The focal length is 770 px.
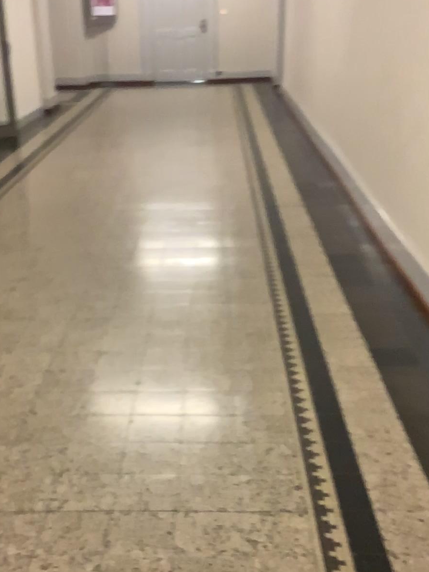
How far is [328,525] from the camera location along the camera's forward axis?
2.25m

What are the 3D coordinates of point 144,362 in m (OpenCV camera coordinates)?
(-0.30, 0.33, 3.30)

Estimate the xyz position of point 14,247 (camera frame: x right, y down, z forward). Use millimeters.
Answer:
(-1276, -246, 4906)

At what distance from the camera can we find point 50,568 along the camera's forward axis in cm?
206

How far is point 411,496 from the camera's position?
238cm

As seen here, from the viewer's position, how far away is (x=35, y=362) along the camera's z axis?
130 inches

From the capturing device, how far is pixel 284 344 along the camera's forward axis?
3490 mm

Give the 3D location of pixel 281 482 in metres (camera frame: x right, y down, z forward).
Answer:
(0.22, 0.63, 2.46)

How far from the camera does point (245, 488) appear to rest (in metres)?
2.42

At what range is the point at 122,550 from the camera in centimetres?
214

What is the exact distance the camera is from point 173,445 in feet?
8.75

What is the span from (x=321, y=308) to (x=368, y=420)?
1.12m

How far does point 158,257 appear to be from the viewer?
15.3 ft
